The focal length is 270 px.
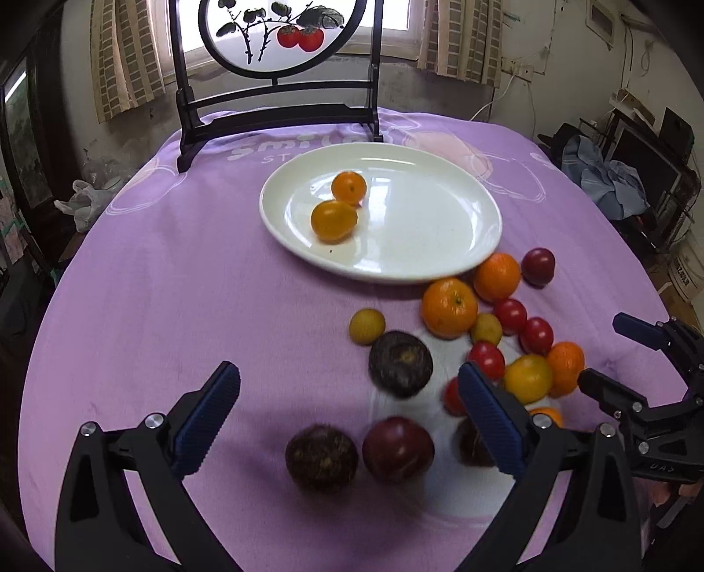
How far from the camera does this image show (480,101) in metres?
0.865

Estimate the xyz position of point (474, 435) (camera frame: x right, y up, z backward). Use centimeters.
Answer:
(7.6, -8.9, -13.4)

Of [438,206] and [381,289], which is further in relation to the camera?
[438,206]

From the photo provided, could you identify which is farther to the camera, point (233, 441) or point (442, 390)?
point (442, 390)

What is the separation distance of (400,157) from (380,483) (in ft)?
1.212

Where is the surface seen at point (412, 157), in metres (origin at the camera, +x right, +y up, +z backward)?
(0.090, 0.183, -0.336)

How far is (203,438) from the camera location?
0.073 metres

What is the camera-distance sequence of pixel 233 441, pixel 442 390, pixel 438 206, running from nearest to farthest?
pixel 233 441
pixel 442 390
pixel 438 206

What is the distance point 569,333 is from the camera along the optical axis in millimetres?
200

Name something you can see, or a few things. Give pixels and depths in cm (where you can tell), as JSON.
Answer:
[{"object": "round painted screen", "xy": [281, 34]}, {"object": "white plate", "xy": [440, 229], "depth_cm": 26.9}]

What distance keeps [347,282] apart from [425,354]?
0.092 meters

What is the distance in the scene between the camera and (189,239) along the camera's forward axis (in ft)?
0.843

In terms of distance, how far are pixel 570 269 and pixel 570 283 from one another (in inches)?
1.02

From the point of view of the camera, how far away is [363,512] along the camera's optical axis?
0.401 ft

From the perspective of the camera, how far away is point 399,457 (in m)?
0.118

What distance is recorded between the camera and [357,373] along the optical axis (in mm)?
181

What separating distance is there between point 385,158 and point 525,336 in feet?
0.941

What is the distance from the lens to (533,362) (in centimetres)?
15.1
